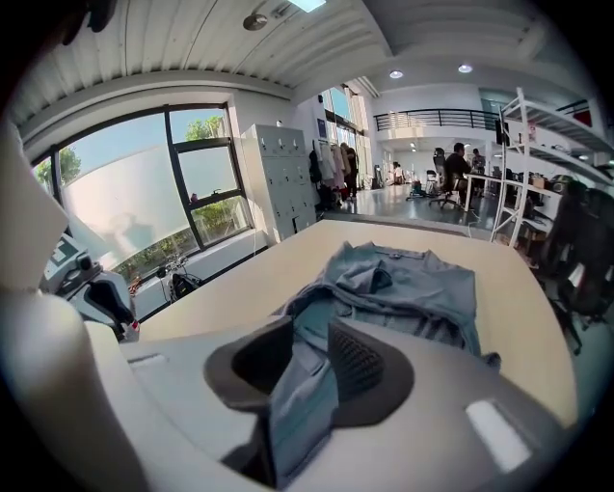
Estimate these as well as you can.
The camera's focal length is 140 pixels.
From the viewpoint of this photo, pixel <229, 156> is 194 cm away.
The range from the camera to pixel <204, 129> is 156 cm.
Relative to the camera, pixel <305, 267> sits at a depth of 46 cm.
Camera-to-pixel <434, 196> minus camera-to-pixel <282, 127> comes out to 150 cm.
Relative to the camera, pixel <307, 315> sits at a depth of 28 cm.
